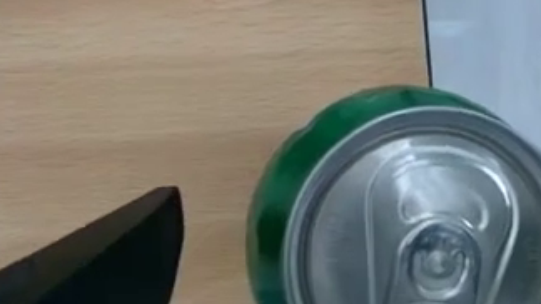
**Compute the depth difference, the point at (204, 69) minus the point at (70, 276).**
5.3 inches

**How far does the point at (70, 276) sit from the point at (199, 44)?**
5.7 inches

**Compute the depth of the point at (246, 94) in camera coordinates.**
8.2 inches

